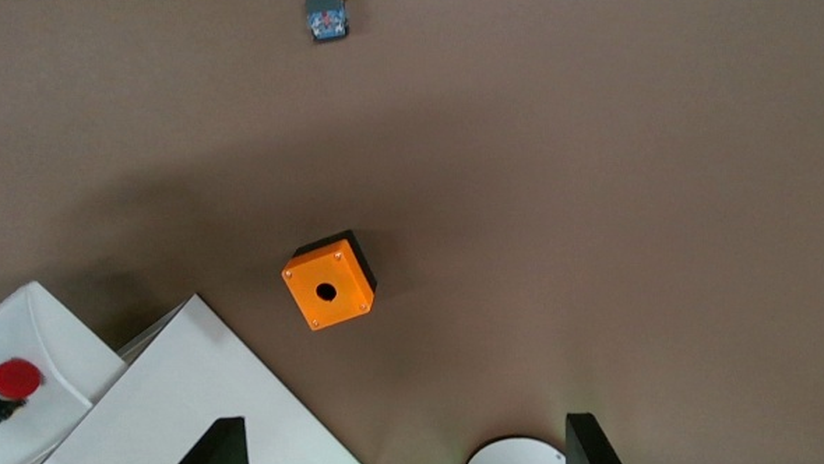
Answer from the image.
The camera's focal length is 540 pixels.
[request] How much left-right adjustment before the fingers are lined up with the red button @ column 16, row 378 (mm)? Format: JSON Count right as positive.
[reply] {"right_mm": -336}
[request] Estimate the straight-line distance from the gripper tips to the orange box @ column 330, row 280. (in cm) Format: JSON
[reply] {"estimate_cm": 42.7}
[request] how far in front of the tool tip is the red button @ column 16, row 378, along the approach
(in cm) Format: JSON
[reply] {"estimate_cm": 26.8}
